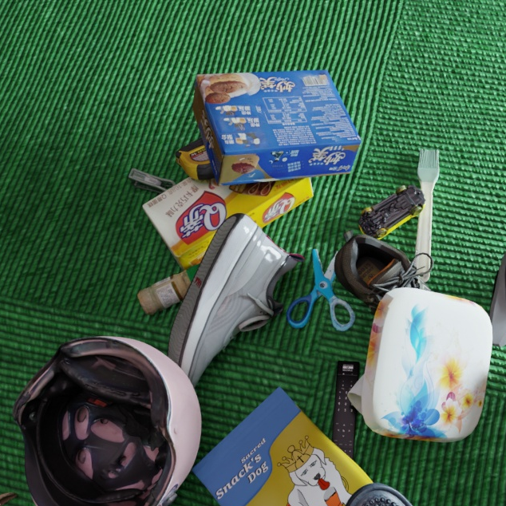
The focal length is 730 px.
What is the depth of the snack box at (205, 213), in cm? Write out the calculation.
Opposite edges: (172, 255), (309, 178)
Real size parallel to the image plane ≈ 23.4 cm
Size in pixels = sqrt((309 - 172)^2 + (255 - 178)^2) = 157 px
Depth = focal length * real size / size in pixels = 730 * 23.4 / 157 = 108.8 cm
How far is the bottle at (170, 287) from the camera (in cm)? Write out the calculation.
Opposite edges: (137, 296), (197, 269)
Real size parallel to the image plane ≈ 9.5 cm
Size in pixels = sqrt((197 - 137)^2 + (296 - 269)^2) = 66 px
Depth = focal length * real size / size in pixels = 730 * 9.5 / 66 = 105.1 cm
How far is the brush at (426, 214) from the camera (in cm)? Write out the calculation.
Opposite edges: (429, 149), (422, 282)
Real size parallel to the image plane ≈ 19.7 cm
Size in pixels = sqrt((429 - 422)^2 + (282 - 149)^2) = 133 px
Depth = focal length * real size / size in pixels = 730 * 19.7 / 133 = 108.1 cm
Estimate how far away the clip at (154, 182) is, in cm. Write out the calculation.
Opposite edges: (128, 173), (171, 187)
Real size parallel to the image plane ≈ 6.9 cm
Size in pixels = sqrt((171 - 128)^2 + (187 - 173)^2) = 45 px
Depth = focal length * real size / size in pixels = 730 * 6.9 / 45 = 111.9 cm
